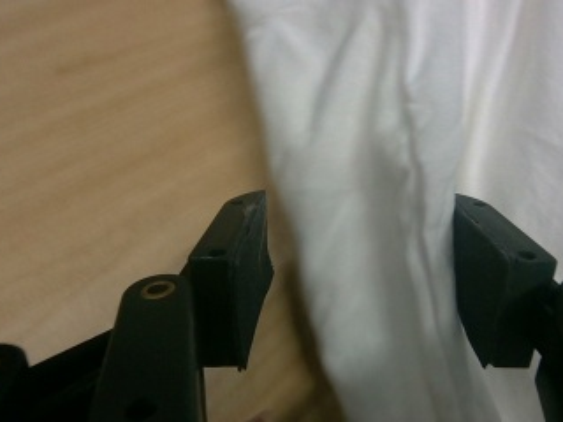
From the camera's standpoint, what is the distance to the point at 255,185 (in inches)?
5.17

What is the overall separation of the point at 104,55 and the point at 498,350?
18.3cm

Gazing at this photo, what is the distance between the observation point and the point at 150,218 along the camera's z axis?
0.133m

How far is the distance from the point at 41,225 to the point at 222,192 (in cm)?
5.9

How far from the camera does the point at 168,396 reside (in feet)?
0.164

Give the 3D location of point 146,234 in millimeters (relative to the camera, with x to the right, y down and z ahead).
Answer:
(-44, 8, 130)

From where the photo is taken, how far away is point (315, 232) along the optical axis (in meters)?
0.101

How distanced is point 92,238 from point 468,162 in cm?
12.6

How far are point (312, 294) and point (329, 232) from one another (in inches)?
0.66

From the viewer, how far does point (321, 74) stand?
0.137m

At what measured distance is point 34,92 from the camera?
16.3 centimetres

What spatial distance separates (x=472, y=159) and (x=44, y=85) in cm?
16.9

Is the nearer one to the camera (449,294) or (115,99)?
(449,294)

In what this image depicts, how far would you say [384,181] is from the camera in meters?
0.107

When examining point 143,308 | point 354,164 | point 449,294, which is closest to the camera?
point 143,308

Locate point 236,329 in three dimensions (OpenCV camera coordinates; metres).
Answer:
(-0.008, 0.023, 0.074)

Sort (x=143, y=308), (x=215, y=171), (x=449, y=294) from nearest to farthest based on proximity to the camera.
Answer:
1. (x=143, y=308)
2. (x=449, y=294)
3. (x=215, y=171)

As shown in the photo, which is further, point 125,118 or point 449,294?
point 125,118

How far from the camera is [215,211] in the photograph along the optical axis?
13.3cm

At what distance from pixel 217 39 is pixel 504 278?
0.159 meters

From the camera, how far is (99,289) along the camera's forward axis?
0.121 m

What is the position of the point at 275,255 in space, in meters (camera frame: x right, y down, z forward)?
(-0.001, 0.012, 0.106)
